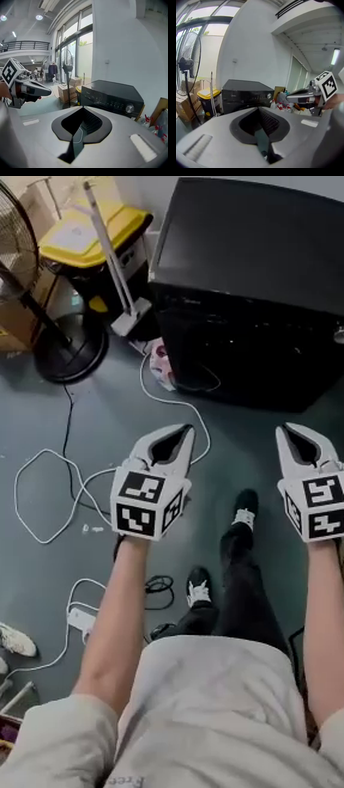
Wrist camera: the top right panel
i need the depth for the pale wall located at (249, 49)
I need it in cm. Round it. -> 98 centimeters or so.
i need the depth for the spot at (282, 93)
I need it in cm. Round it. -> 169 centimeters or so.
i need the depth for the spot at (277, 84)
I need it in cm. Round it. -> 168 centimeters or so.
i need the depth for the spot at (231, 82)
I need it in cm. Round it. -> 58 centimeters or so.
i need the depth for the spot at (287, 50)
I need it in cm. Round it. -> 156 centimeters or so.
i need the depth for the spot at (270, 47)
I need it in cm. Round it. -> 121 centimeters or so.
the depth at the spot at (253, 47)? I need it in cm. Round it. -> It's about 102 centimeters away.
